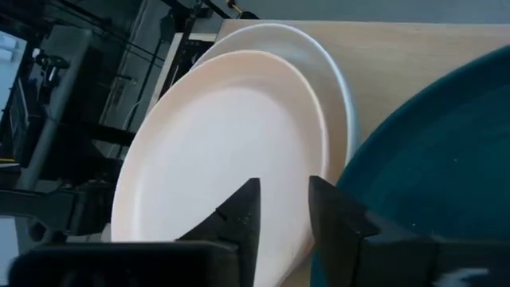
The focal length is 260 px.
Gripper frame: the dark teal plate at column 431, row 151's up/down offset from the tool axis, in m? Positive means up. 0.012
